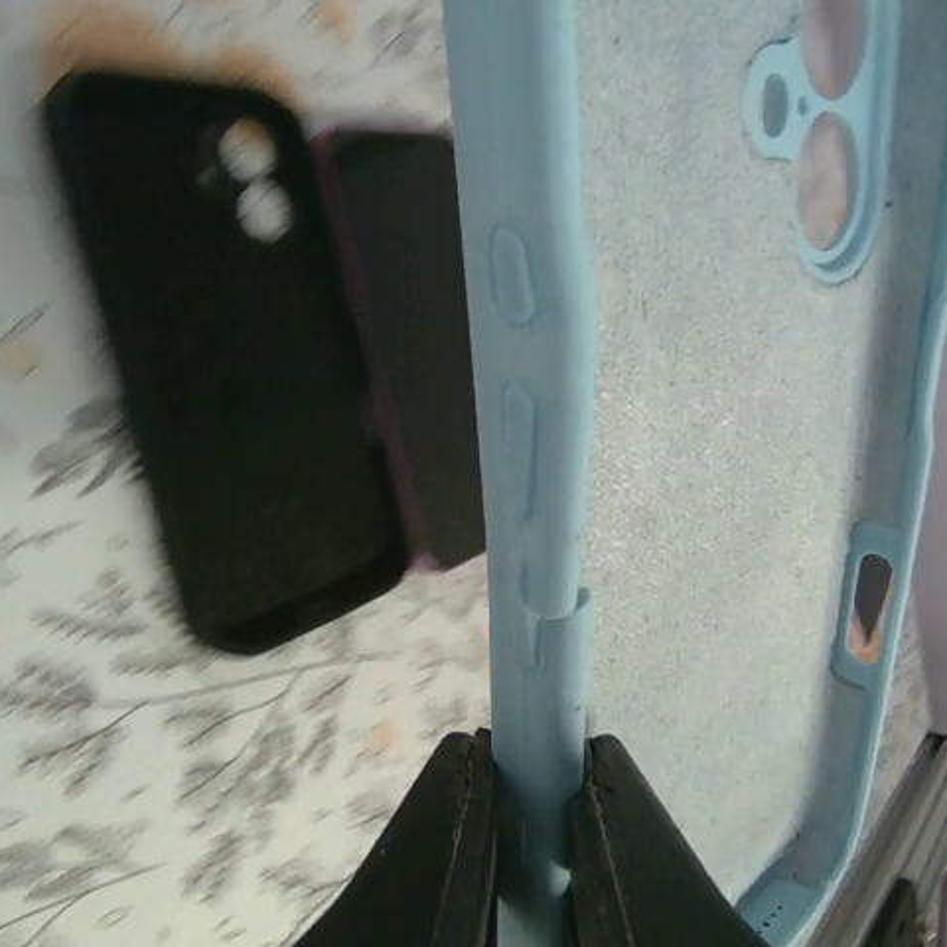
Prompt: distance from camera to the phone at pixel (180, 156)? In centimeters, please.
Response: Estimated at 22.5 centimeters.

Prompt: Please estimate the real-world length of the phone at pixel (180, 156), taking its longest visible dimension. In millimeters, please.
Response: Somewhere around 152 millimeters.

